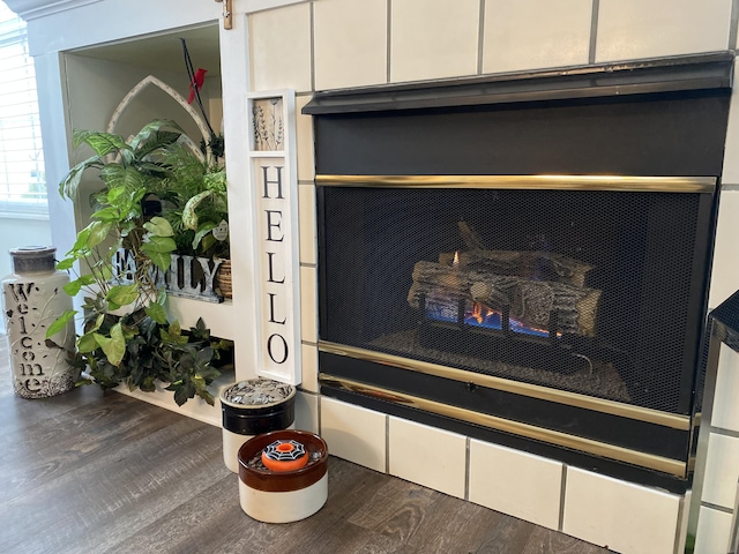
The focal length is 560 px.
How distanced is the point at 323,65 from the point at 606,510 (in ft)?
3.87

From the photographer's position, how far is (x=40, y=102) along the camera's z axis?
2.07m

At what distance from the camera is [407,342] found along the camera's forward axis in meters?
1.40

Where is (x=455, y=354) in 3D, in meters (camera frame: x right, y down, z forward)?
(0.20, 0.18, 1.32)

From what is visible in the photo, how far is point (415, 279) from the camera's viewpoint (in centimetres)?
136

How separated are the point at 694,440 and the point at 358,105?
956 millimetres

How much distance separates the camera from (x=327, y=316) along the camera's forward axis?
149 centimetres

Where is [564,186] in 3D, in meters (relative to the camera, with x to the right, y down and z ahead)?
(0.38, -0.18, 1.10)

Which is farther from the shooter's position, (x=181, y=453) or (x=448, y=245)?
(x=181, y=453)

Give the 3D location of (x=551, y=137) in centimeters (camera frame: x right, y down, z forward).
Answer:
(36, -27, 110)

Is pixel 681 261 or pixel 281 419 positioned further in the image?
pixel 281 419

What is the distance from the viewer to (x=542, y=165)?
3.67 feet

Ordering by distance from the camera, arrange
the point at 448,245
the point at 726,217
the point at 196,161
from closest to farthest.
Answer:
1. the point at 726,217
2. the point at 448,245
3. the point at 196,161

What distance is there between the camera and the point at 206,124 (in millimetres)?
2088

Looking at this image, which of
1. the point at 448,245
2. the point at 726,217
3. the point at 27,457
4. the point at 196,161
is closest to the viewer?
the point at 726,217

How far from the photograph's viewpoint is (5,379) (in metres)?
2.10

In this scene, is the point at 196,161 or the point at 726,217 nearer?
the point at 726,217

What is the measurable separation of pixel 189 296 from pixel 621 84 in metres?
1.34

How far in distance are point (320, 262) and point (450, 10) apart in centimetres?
66

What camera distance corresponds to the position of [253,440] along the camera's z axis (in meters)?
1.35

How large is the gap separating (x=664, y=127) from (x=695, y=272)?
10.5 inches

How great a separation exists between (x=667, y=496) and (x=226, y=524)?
0.91m

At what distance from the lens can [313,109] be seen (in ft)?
4.41
